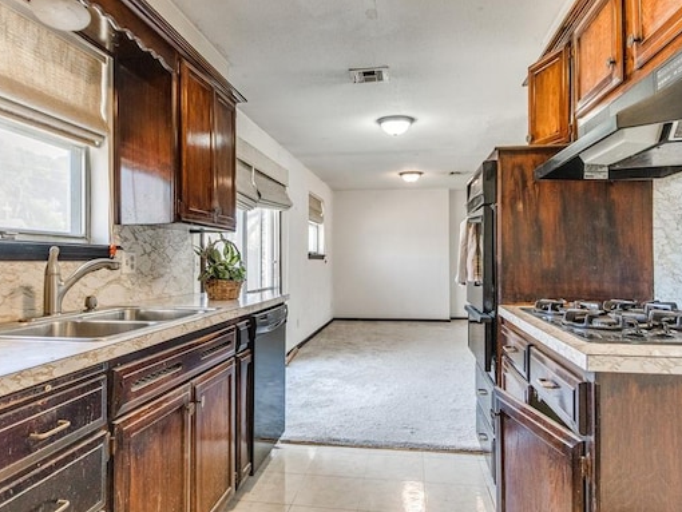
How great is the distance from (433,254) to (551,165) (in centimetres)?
688

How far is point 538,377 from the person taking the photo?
5.77 ft

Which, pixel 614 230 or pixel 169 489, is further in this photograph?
pixel 614 230

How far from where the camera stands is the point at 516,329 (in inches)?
83.0

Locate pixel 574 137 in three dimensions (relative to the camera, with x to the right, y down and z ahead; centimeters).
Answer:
(107, -55, 238)

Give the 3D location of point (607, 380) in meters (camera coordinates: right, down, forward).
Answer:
(0.65, 0.30, 1.30)

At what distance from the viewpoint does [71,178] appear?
2251 millimetres

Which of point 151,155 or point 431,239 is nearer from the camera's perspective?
point 151,155

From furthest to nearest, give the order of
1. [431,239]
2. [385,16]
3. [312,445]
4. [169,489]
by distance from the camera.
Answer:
1. [431,239]
2. [312,445]
3. [385,16]
4. [169,489]

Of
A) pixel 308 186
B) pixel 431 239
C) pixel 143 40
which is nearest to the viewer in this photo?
pixel 143 40

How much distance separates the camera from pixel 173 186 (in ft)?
7.61

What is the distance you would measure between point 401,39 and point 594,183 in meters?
1.28

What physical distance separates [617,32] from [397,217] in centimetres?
726

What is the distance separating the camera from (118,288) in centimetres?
238

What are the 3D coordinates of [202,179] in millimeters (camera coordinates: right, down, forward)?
(-723, -399, 2583)

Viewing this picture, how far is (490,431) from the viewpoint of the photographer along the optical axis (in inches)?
109

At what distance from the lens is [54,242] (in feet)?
6.54

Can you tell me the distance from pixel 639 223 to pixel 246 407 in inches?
79.0

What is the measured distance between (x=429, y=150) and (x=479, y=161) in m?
0.97

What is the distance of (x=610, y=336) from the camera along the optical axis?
1.41 metres

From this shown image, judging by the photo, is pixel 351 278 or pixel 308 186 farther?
pixel 351 278

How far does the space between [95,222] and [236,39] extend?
128 centimetres

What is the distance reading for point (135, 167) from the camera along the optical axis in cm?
235
